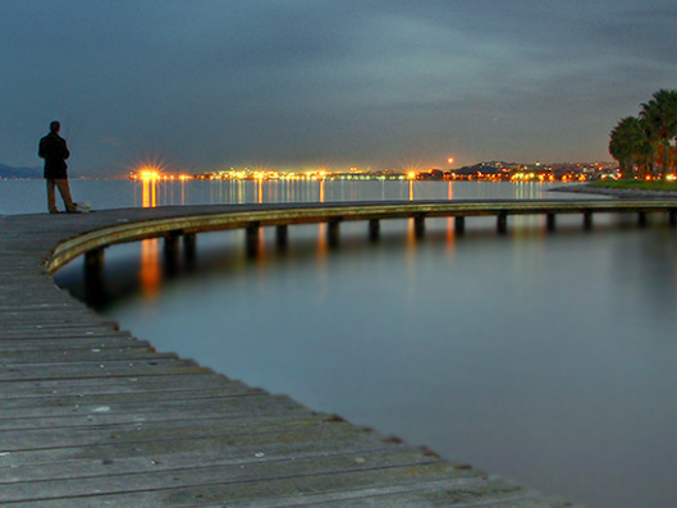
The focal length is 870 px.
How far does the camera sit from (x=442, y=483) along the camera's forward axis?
318cm

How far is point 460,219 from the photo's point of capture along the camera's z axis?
33.5m

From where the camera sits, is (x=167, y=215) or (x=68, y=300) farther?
(x=167, y=215)

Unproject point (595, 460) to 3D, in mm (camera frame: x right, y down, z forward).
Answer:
(2444, 1956, 8410)

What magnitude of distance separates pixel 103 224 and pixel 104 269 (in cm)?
413

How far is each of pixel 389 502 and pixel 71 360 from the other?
2.92 m

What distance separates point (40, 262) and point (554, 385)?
261 inches

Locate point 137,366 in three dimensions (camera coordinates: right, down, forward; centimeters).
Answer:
(-119, 66, 514)

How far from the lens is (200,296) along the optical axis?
56.0 ft

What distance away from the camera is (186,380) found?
15.8 ft

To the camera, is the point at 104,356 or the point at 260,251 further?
the point at 260,251

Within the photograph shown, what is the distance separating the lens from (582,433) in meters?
9.28

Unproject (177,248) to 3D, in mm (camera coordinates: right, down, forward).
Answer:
(-4194, -141, 22469)

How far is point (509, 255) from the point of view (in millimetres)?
25403

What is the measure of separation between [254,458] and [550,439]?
6291mm

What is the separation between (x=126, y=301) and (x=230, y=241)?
482 inches

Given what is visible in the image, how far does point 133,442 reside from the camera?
3633 millimetres

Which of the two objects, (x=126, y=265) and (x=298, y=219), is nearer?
(x=126, y=265)

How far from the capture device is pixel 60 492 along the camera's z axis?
302 centimetres

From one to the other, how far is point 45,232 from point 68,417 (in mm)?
10877

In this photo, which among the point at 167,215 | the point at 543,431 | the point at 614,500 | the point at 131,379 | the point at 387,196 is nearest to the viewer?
the point at 131,379

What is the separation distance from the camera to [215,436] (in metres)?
3.73

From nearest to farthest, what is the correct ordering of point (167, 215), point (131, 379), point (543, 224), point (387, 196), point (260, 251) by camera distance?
point (131, 379) < point (167, 215) < point (260, 251) < point (543, 224) < point (387, 196)
